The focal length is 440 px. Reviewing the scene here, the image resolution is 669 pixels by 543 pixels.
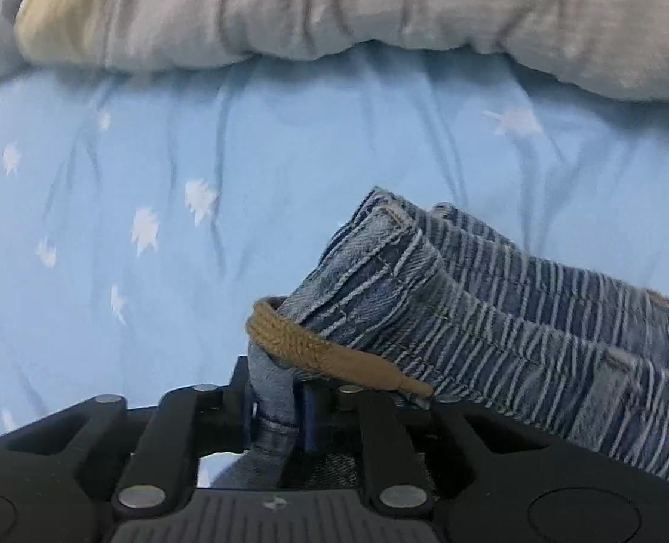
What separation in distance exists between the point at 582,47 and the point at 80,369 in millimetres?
357

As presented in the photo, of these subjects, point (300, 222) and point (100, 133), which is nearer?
point (300, 222)

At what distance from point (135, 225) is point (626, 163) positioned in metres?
0.306

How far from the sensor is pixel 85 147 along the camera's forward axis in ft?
1.063

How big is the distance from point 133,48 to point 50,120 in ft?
0.588

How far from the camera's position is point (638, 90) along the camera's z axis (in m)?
0.170

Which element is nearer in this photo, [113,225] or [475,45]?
[475,45]

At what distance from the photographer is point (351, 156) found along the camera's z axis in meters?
0.241

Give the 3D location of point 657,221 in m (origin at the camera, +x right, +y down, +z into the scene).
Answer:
(0.166, -0.024, 0.180)

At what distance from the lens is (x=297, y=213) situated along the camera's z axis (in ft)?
0.798

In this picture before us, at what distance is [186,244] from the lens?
10.31 inches

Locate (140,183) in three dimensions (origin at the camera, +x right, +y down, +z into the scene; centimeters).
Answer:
(-13.7, -6.3, 28.8)

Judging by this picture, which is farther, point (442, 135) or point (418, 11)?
point (442, 135)

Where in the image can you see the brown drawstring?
[328,356]

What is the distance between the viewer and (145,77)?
31.9cm

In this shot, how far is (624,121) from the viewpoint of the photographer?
0.642 ft

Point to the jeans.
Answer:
[489,299]

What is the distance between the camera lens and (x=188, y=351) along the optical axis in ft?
0.799

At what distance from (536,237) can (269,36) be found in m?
0.181
